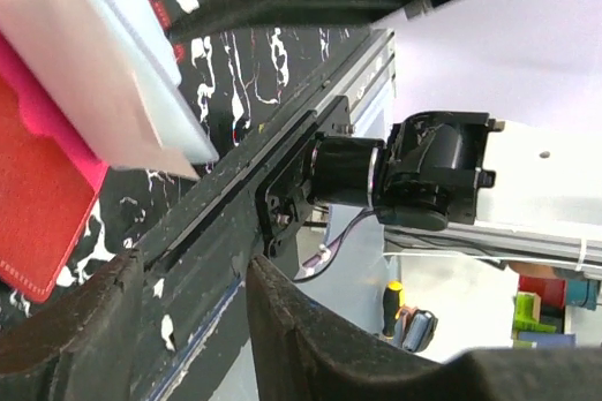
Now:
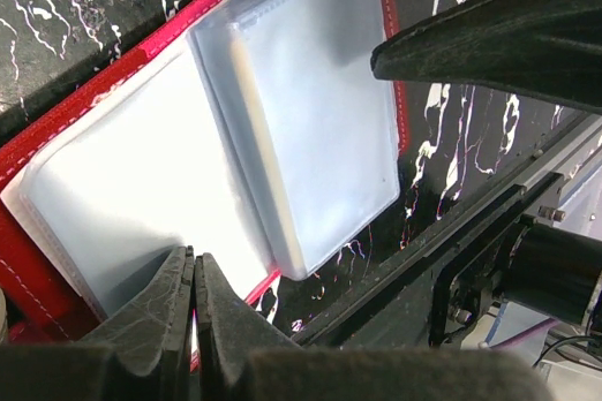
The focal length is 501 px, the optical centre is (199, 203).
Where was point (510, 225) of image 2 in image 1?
[307, 142]
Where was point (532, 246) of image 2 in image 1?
[327, 154]
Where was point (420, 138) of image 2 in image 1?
[195, 83]
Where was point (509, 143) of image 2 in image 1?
[285, 77]
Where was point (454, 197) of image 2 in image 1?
[246, 126]
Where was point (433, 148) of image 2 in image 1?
[210, 88]
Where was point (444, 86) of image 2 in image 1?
[204, 40]
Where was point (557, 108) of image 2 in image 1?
[323, 44]
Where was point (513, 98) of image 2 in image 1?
[276, 41]
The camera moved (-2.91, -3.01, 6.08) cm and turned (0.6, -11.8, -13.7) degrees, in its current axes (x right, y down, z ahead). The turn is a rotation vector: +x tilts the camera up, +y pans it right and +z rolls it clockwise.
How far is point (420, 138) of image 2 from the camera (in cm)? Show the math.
Match in image 1: (195, 83)
Lens distortion: small
Corrected for the turn = (195, 83) rotated by (-0.6, 11.8, 13.7) degrees = (327, 101)
Shift in x = 327 − 420 = -93 px
Pixels from centre = 327 − 199 = 128 px
Depth = (focal length × move right − pixels from centre × move ahead) / shift = (501 × (-2.91) − 128 × 6.08) / (-93) = (-1457.91 − 778.24) / (-93) = -2236.15 / (-93) = 24.0 cm
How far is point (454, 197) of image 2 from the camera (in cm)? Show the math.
Match in image 1: (246, 126)
Lens distortion: small
Corrected for the turn = (246, 126) rotated by (-0.6, 11.8, 13.7) degrees = (370, 155)
Shift in x = 370 − 454 = -84 px
Pixels from centre = 370 − 199 = 171 px
Depth = (focal length × move right − pixels from centre × move ahead) / shift = (501 × (-2.91) − 171 × 6.08) / (-84) = (-1457.91 − 1039.68) / (-84) = -2497.59 / (-84) = 29.7 cm
